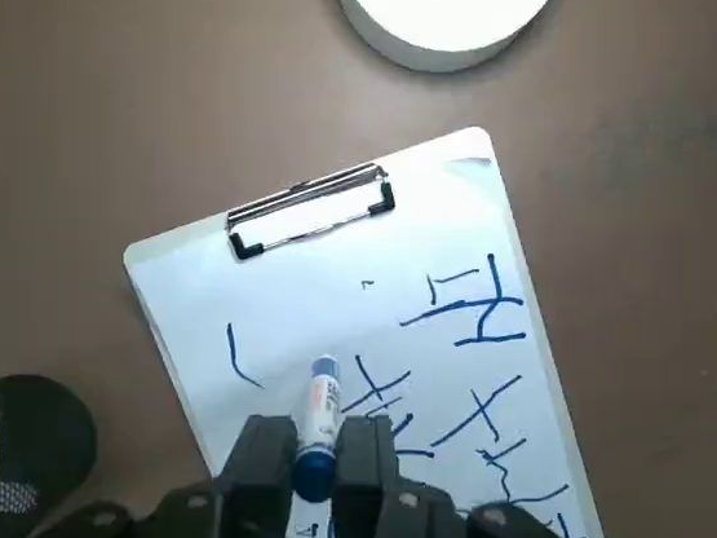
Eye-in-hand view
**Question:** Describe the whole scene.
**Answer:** A black gripper holds a white and blue marker over a clipboard lying on a brown surface. The paper on the clipboard has blue handwritten strokes. A white round object is partly in view at the top, and a dark rounded object is at the left edge.

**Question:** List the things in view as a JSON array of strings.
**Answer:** ["clipboard", "paper with blue markings", "marker", "black gripper", "white round object", "dark rounded object", "brown surface"]

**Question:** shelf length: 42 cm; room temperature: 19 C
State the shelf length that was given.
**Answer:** 42 cm

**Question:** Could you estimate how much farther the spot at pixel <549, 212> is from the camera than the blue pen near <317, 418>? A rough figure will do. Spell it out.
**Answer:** Fifteen centimetres.

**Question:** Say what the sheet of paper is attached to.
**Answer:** The paper is held on a white clipboard by a metal clip.

